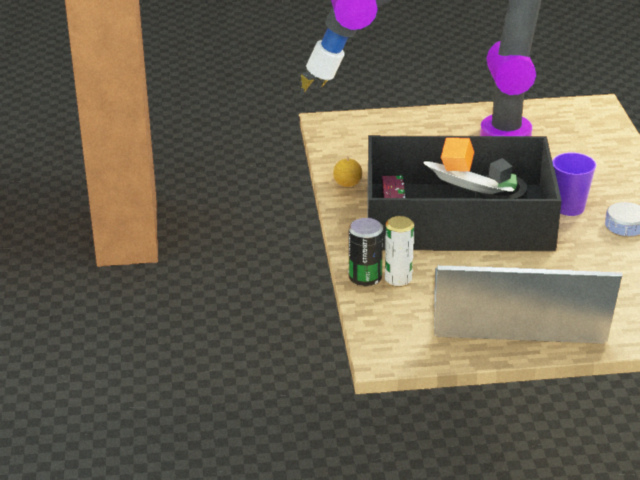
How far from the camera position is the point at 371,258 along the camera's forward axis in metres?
2.644

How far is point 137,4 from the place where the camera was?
3.890 metres

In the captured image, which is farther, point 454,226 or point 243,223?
point 243,223

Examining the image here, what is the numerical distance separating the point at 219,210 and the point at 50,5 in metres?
1.767

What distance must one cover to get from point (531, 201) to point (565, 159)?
0.224 m

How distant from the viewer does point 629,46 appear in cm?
530.4

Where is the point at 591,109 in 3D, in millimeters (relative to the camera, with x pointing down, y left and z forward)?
(-310, -645, 3276)

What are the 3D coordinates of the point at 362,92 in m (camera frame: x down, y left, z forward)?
(-0.536, -0.154, 5.008)

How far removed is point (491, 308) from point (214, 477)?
113.8 cm

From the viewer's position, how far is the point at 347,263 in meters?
2.751

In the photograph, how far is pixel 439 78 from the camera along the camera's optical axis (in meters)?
5.095

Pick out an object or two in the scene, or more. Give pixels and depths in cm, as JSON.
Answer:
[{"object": "plate", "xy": [467, 175], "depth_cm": 291.6}, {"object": "can", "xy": [399, 251], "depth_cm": 263.3}]

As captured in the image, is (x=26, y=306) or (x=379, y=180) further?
(x=26, y=306)

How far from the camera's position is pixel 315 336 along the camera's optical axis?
380.9cm

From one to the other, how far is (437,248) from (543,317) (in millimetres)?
366

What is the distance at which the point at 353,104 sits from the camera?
4932 mm

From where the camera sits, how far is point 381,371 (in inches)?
97.15

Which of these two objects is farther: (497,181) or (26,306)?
(26,306)
